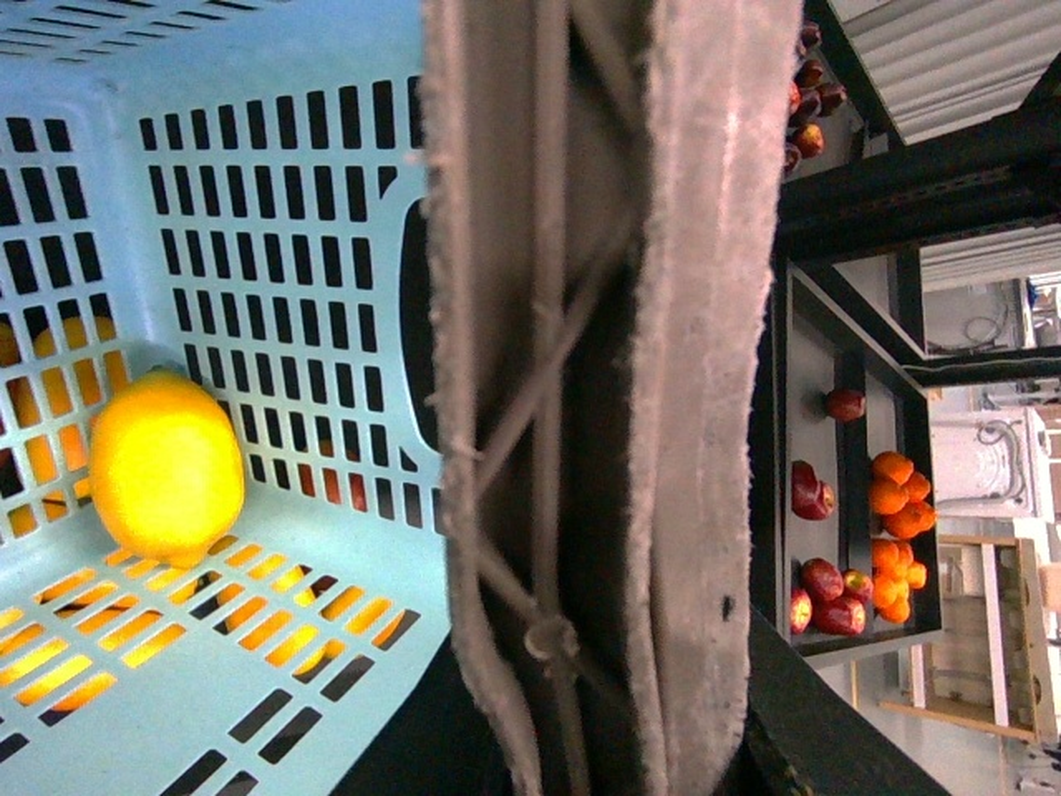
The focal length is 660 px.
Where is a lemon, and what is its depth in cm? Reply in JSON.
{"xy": [168, 470], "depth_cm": 29.5}
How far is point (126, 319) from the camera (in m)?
0.312
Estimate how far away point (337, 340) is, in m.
0.292
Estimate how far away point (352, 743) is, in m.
0.062
